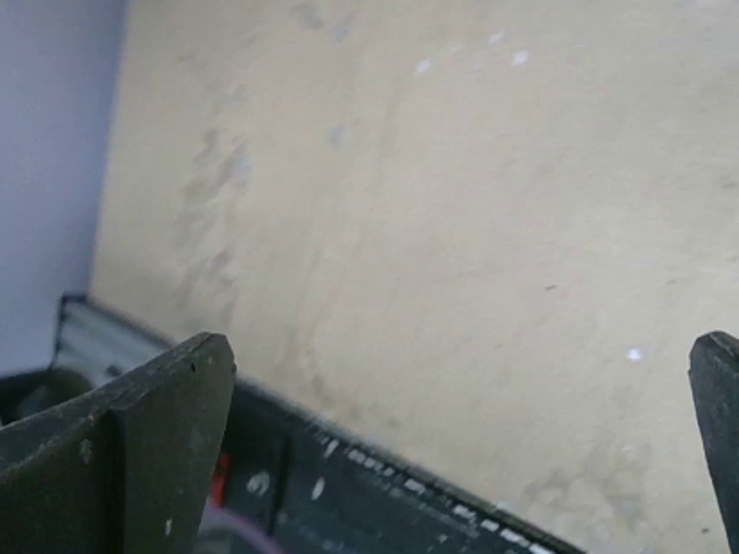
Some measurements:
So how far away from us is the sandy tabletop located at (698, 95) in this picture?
0.32 m
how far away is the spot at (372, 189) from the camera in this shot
0.48 m
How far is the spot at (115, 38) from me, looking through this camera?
0.78 m
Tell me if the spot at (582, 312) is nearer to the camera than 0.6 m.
yes
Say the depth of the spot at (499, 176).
0.40 m
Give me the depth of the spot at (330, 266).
0.51 m
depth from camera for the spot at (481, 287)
0.41 m
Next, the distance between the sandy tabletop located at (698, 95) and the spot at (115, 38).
0.61 m
